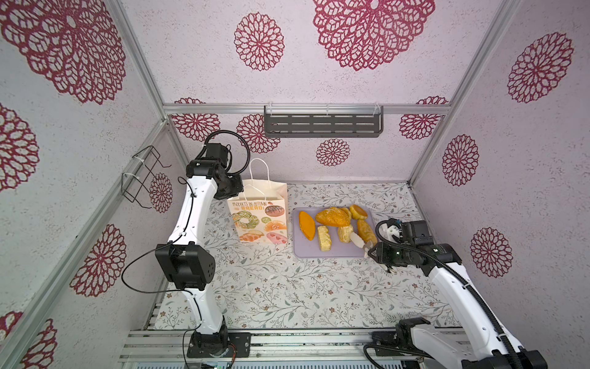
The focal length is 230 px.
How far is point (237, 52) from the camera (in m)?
0.801
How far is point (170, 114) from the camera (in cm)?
96.3
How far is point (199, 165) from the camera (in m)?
0.583
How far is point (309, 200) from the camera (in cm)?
116.7
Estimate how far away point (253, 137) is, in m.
1.072
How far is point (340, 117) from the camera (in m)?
0.971
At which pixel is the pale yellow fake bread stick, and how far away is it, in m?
(325, 238), 0.958 m
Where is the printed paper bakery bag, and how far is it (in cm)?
(260, 215), 87.2 cm
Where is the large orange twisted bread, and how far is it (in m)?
(334, 216), 0.975 m
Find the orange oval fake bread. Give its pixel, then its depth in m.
(307, 225), 1.018 m
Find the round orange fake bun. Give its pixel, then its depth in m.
(357, 213), 1.039 m
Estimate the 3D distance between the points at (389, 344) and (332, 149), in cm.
83.6
